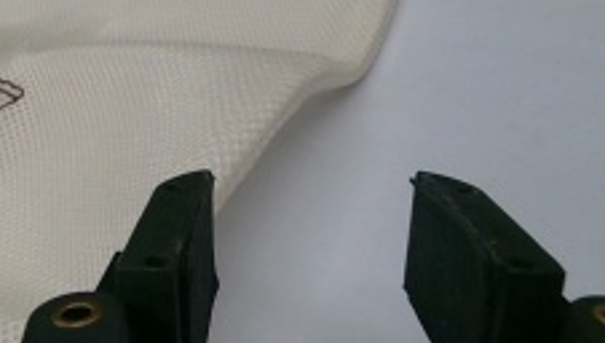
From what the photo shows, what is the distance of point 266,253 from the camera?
241 mm

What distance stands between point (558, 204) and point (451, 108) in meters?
0.07

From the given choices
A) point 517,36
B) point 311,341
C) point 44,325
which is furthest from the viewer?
point 517,36

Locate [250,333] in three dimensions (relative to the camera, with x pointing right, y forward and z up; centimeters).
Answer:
(-2.0, 21.6, -6.1)

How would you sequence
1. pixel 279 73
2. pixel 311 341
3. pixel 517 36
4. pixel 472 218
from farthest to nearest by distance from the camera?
pixel 517 36 > pixel 279 73 > pixel 311 341 > pixel 472 218

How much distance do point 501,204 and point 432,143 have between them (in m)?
0.04

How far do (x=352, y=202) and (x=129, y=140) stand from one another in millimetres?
104

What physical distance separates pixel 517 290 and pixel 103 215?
0.21 meters

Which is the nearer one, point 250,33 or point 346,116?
point 346,116

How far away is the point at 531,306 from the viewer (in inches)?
2.94

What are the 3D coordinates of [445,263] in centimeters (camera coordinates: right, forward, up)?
(2.2, 9.0, -1.4)

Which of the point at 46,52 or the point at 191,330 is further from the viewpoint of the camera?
the point at 46,52

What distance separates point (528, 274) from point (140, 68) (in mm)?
239

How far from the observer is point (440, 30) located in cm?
33.6

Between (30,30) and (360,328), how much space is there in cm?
30.8

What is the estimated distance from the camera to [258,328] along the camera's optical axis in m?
0.22

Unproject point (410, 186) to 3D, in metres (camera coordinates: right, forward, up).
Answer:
(0.047, 0.259, -0.007)

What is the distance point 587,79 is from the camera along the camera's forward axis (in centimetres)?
29.6

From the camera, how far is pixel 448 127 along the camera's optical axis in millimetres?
282

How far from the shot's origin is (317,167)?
0.893 ft

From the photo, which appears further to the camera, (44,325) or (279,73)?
(279,73)

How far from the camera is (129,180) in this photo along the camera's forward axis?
0.832ft

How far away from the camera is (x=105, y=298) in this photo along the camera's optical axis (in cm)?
7.1
